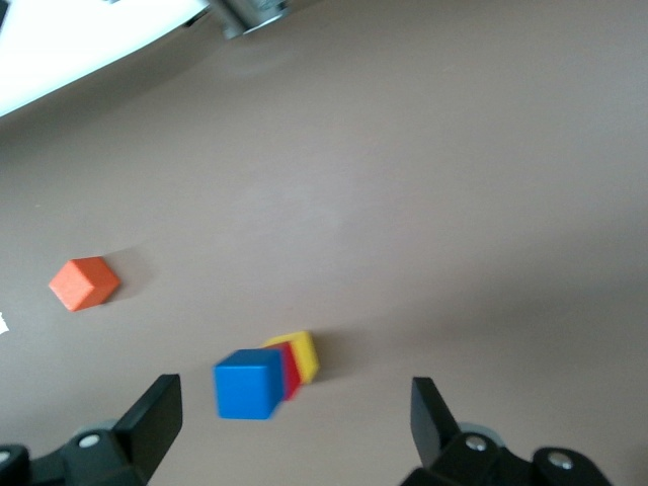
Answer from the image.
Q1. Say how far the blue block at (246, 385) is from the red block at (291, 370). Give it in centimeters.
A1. That's roughly 6.3 centimeters.

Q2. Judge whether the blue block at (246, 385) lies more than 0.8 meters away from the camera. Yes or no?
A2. no

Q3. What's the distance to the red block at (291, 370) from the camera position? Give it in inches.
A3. Close to 15.8 inches.

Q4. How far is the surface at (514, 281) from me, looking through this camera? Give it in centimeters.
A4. The surface at (514, 281) sits about 42.5 centimeters away.

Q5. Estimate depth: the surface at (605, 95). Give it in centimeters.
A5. 39.5 centimeters, roughly.

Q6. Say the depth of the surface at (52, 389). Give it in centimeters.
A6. I'd say 57.1 centimeters.

